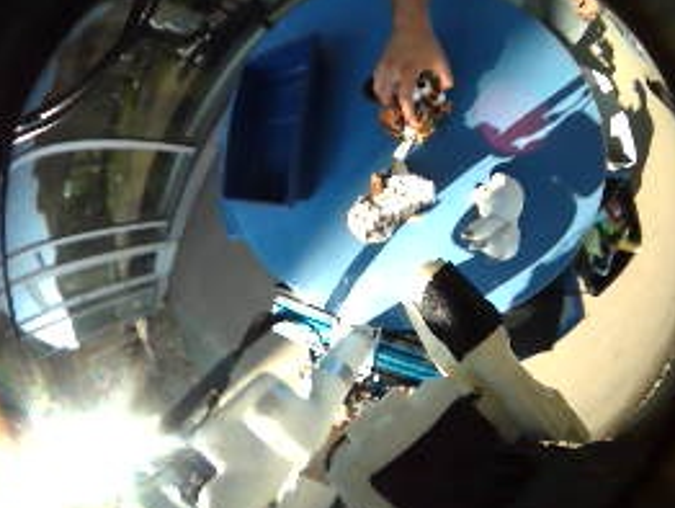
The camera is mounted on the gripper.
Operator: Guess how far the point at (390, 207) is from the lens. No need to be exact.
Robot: 31 centimeters
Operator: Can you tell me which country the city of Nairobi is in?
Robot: Nairobi is in Kenya.
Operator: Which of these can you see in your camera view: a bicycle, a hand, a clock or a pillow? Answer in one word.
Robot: Hand
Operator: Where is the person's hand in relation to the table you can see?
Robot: The hand is over the table, holding a small object.
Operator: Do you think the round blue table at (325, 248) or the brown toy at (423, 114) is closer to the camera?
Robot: The brown toy
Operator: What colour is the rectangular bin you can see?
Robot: Dark blue
